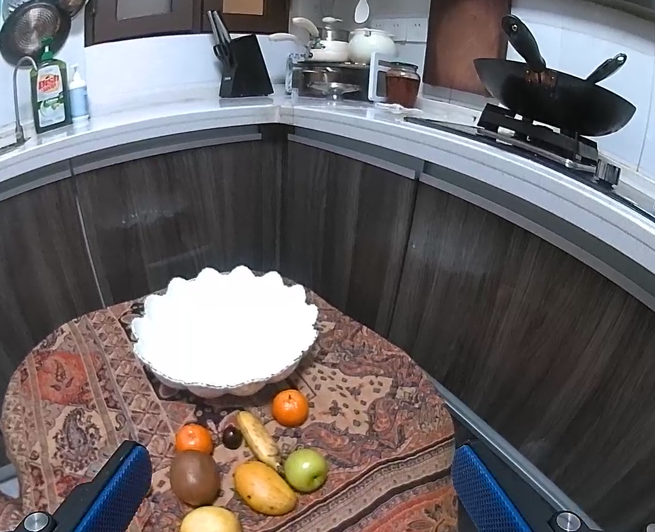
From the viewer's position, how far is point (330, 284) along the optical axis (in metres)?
0.782

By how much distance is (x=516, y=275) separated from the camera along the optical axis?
1.440 feet

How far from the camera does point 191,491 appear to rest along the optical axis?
31.2 centimetres

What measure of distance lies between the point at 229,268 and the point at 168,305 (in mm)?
294

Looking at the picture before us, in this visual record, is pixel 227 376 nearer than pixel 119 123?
Yes

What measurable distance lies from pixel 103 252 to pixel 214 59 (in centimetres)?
84.1

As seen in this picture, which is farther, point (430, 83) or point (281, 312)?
point (430, 83)

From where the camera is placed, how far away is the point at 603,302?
0.341 metres

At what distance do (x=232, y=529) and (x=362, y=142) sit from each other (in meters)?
0.579

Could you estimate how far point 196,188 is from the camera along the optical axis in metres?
0.726

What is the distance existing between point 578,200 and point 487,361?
28.1cm

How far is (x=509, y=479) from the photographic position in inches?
3.03

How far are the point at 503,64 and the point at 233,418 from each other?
69.5 cm

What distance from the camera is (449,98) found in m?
1.027

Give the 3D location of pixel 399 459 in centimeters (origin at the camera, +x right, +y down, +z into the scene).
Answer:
(9.4, 23.5, 40.5)

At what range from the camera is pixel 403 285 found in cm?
61.4

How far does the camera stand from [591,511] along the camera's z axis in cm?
35.3

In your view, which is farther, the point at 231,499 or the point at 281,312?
the point at 281,312

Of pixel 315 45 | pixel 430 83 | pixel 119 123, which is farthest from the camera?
pixel 315 45

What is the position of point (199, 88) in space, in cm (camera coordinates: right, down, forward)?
(-42.1, -63.6, 112.2)

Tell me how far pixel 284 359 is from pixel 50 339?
448 millimetres

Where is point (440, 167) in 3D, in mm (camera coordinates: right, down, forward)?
(160, -143, 496)

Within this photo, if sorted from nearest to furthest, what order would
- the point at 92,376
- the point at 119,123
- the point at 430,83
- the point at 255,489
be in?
the point at 255,489 → the point at 92,376 → the point at 119,123 → the point at 430,83
